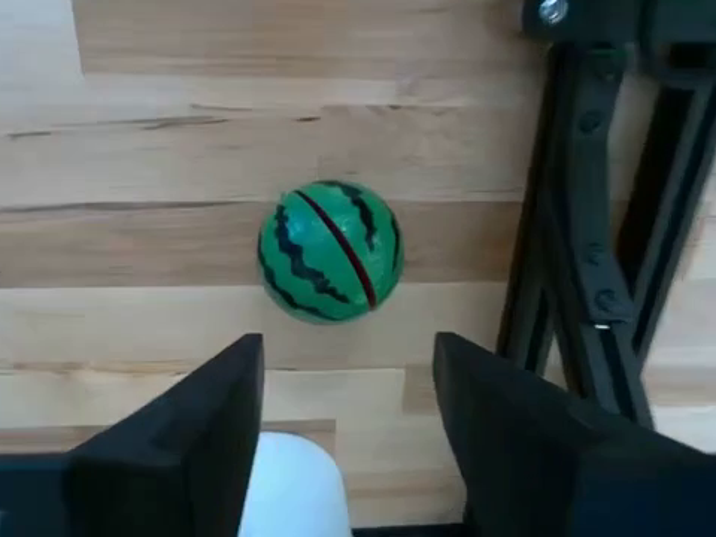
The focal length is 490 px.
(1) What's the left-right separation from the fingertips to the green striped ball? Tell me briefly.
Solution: Estimate: 3 millimetres left.
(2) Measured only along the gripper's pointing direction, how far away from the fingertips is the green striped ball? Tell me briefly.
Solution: Estimated 75 millimetres.
